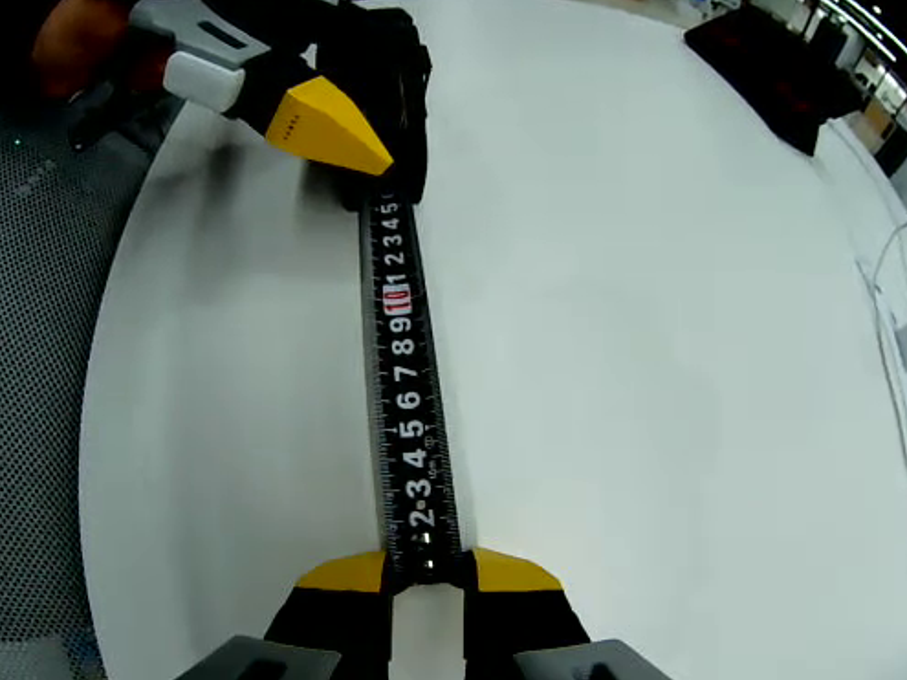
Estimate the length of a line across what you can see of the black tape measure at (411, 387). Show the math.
Actual size ≈ 2.2 cm
Edges: (371, 393), (438, 384)
Size in pixels = √((438 - 371)² + (393 - 384)²) = 68 px
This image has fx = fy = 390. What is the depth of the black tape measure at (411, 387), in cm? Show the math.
Distance = focal length · actual size / size in pixels = 390 · 2.2 / 68 = 12.6 cm
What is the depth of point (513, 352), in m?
0.15
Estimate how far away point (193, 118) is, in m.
0.23
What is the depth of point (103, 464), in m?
0.14
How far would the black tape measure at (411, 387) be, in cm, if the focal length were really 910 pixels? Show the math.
Distance = focal length · actual size / size in pixels = 910 · 2.2 / 68 = 29.4 cm
